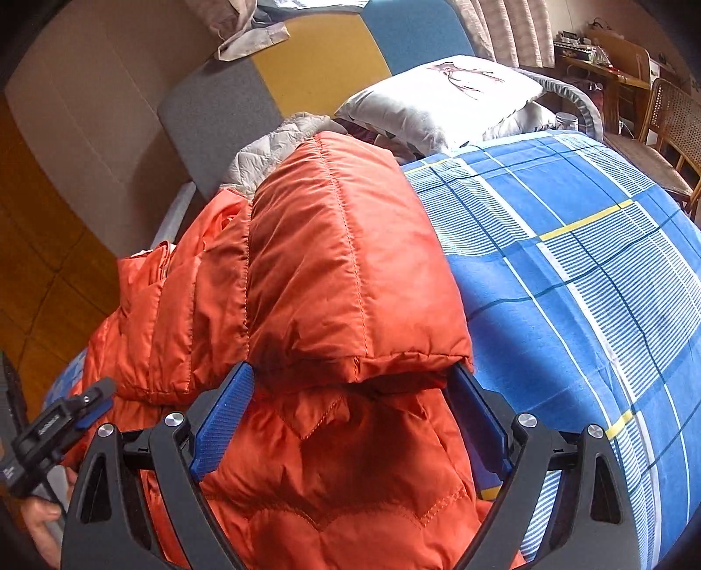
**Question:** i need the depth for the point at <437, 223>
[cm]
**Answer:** About 22.7 centimeters

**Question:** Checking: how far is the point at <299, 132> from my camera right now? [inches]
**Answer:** About 23.8 inches

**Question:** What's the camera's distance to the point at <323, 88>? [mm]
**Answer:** About 650 millimeters

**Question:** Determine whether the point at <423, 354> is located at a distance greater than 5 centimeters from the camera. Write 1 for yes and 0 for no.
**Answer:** 1

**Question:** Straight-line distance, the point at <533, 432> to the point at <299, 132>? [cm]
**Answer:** About 73.3 centimeters

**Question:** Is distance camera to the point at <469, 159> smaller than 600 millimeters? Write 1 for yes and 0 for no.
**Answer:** 1

